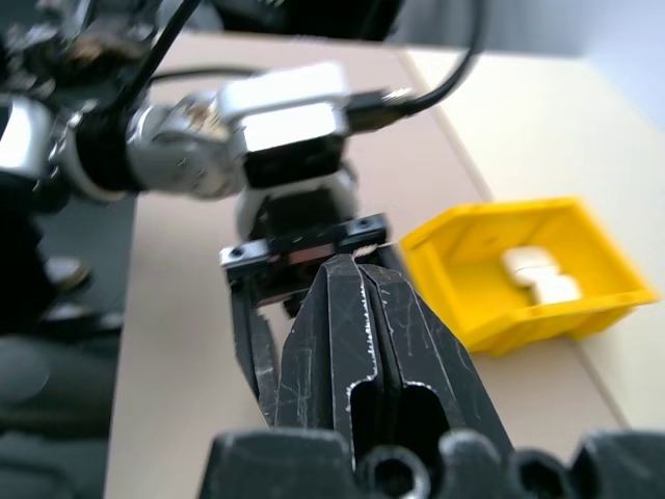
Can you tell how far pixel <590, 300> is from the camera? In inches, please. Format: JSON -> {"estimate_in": 11.8}
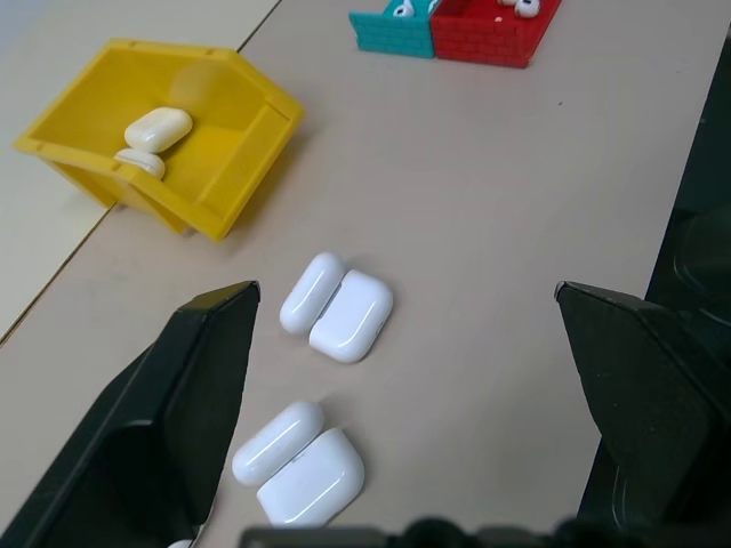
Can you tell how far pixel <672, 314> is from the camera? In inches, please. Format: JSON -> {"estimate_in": 2.9}
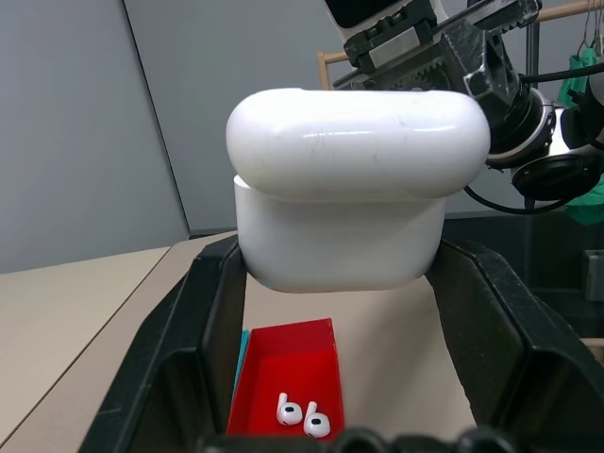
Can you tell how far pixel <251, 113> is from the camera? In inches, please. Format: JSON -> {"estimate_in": 2.6}
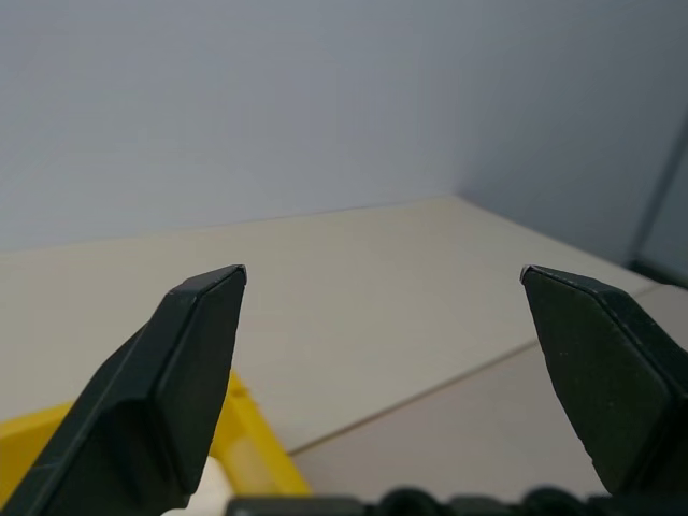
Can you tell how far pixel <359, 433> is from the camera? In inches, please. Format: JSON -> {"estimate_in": 11.4}
